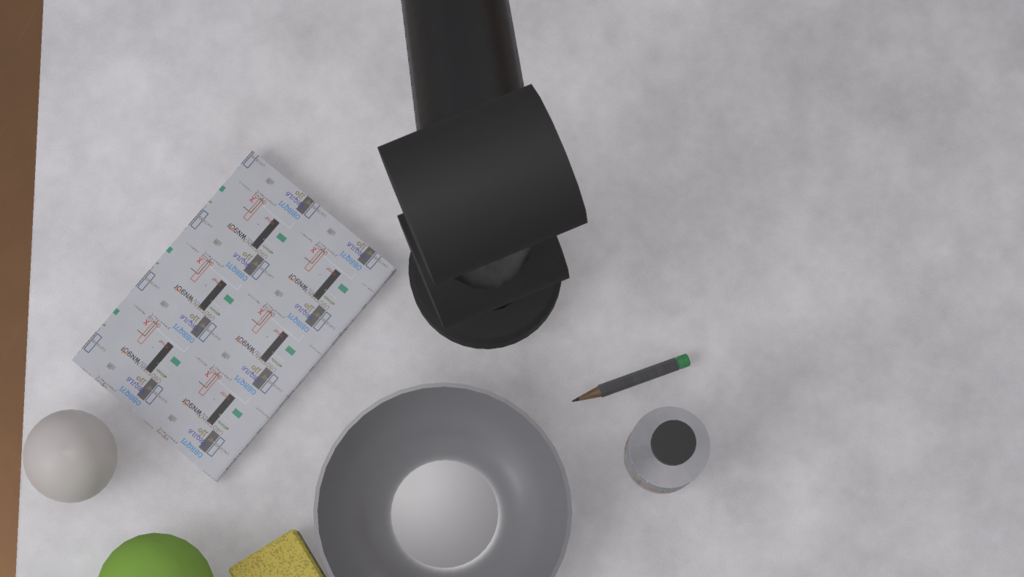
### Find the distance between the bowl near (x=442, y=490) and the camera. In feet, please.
~5.0 feet

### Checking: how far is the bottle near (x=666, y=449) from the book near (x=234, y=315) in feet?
~1.1 feet

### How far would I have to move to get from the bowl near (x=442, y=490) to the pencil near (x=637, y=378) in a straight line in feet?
~0.5 feet

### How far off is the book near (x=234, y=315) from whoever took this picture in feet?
~5.0 feet

